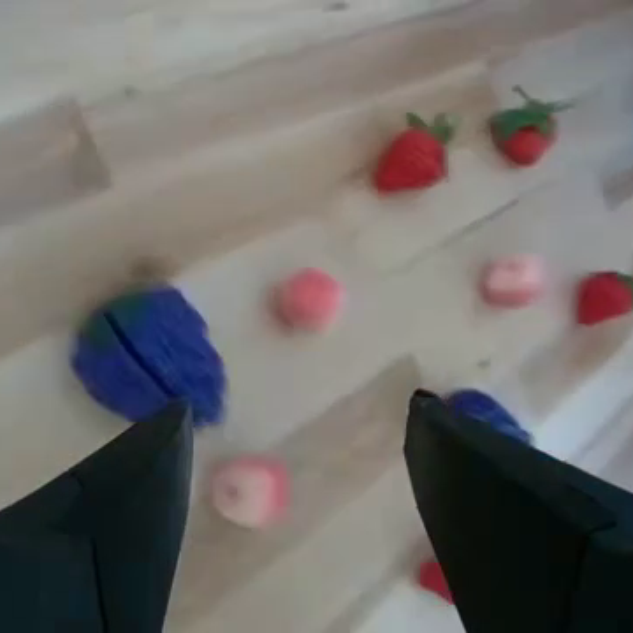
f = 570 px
To get the tool pointing straight at the strawberry near (415, 160), which way do I go and by how much? Roughly is fine.
0.08 m to the right / 0.03 m up
